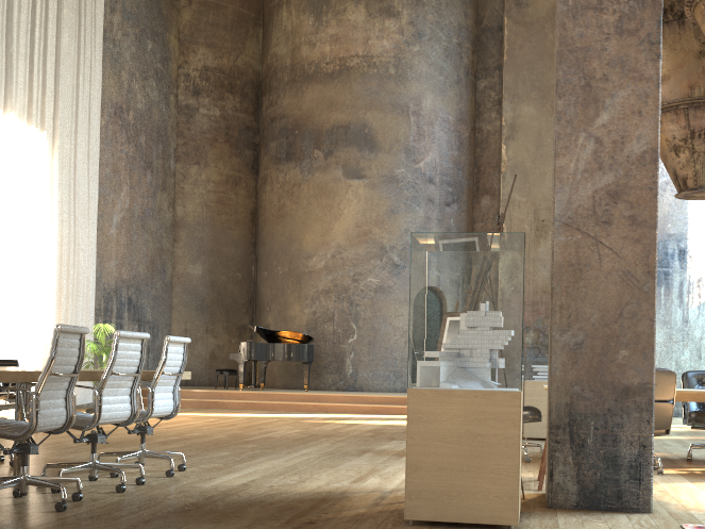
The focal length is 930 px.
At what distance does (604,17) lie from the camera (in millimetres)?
5829

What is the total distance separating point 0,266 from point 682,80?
10.4 meters

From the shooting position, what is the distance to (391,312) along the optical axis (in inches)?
773

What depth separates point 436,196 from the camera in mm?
20275

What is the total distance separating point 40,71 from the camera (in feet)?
49.3

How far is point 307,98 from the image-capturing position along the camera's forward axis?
20505mm

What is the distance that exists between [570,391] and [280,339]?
13.6 m

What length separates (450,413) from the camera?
4.82 metres

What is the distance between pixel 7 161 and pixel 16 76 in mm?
1351

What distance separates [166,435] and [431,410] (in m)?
6.33

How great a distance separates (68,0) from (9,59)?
229 centimetres

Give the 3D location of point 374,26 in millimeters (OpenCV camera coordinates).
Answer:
(474, -4977, 20251)

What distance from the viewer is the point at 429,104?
20.4 m

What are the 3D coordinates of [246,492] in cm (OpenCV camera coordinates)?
(-69, 147, 595)

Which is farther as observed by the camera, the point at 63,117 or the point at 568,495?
the point at 63,117

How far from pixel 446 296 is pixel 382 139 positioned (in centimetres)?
3125

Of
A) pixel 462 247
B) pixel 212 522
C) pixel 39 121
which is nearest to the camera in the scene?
pixel 212 522

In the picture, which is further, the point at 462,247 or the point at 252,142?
the point at 462,247

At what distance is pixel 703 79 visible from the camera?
1394 centimetres

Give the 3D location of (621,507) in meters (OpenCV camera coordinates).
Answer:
(1.61, 1.45, 5.47)

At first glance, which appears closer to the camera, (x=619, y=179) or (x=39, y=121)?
(x=619, y=179)

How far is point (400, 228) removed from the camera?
1987cm

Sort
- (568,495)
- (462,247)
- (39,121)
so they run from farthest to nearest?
1. (462,247)
2. (39,121)
3. (568,495)
